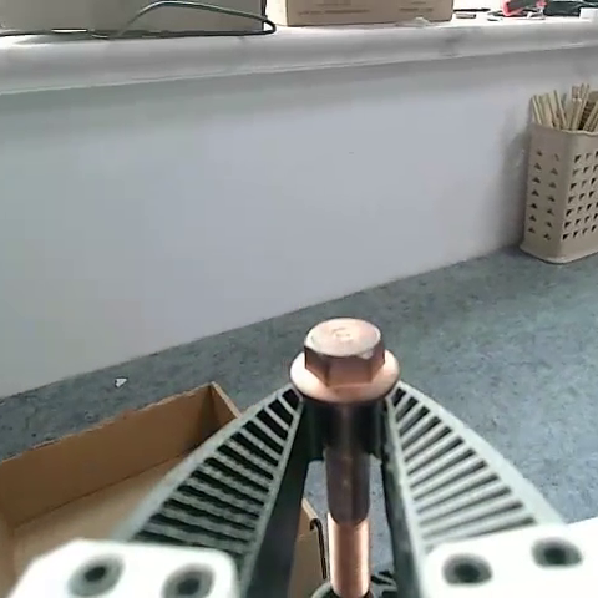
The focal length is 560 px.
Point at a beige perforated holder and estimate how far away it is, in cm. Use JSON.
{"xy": [583, 175], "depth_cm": 63.8}
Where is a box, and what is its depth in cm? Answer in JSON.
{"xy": [62, 491], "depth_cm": 36.5}
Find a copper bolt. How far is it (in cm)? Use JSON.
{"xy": [345, 370], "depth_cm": 11.3}
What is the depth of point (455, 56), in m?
0.56
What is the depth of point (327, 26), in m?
0.52
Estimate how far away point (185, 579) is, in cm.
7.2
